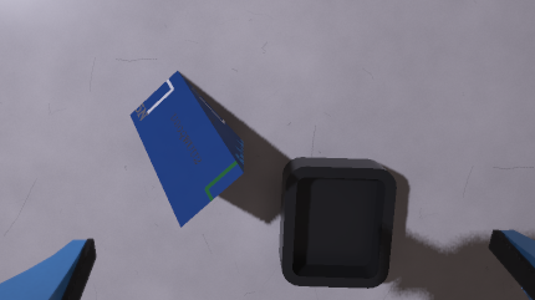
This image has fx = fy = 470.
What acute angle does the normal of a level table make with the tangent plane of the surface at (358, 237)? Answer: Approximately 90°
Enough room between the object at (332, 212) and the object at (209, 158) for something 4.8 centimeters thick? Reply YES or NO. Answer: NO
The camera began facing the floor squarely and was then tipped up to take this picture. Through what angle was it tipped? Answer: Approximately 13°
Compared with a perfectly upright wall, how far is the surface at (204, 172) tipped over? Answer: Approximately 40°
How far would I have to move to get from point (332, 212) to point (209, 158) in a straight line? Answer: Approximately 9.8 centimeters
